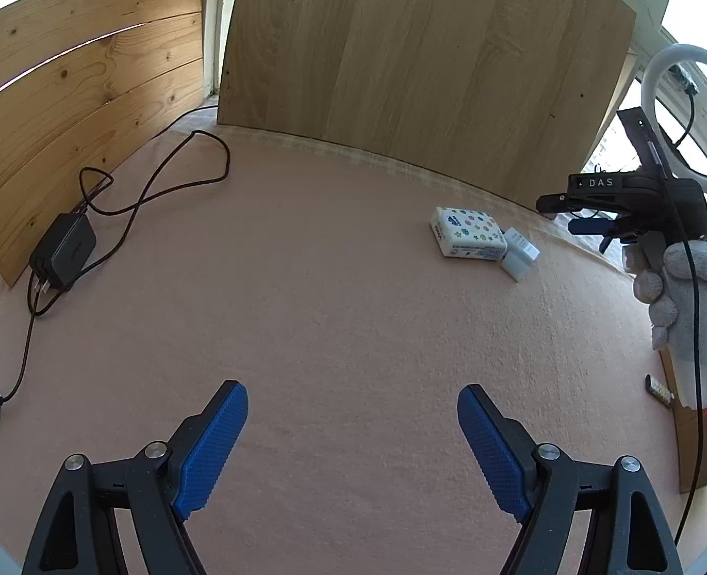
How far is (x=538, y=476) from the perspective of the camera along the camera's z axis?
0.202 feet

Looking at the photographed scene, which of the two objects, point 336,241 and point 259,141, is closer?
point 336,241

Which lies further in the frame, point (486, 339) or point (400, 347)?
point (486, 339)

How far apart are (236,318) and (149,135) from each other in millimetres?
348

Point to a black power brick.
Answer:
(65,250)

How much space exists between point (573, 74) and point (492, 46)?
0.13 meters

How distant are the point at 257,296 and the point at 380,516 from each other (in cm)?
18.6

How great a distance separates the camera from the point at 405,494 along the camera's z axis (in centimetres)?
17.4

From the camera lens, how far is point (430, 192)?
389 millimetres

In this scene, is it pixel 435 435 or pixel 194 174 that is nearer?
pixel 435 435

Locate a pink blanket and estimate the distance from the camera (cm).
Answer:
(351, 317), 25.1 cm

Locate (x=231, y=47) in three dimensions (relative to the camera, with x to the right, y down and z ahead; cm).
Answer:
(-17.1, -34.2, 33.2)

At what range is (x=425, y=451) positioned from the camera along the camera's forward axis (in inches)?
7.67

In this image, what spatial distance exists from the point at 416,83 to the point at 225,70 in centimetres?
27.1

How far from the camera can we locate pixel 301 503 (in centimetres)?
16.0

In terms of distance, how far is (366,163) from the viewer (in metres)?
0.40

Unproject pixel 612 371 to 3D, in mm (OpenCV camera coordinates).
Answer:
(305, 95, 272)

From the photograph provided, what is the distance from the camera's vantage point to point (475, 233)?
1.010 feet

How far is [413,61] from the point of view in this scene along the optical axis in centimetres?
33.0
